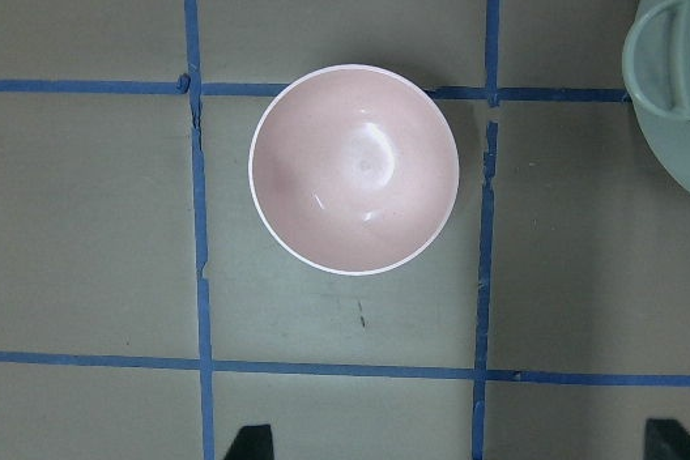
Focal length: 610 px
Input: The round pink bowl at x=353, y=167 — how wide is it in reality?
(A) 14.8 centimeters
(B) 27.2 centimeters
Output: A
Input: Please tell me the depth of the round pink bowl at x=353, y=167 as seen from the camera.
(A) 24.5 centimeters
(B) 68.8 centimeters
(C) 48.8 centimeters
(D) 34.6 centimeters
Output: C
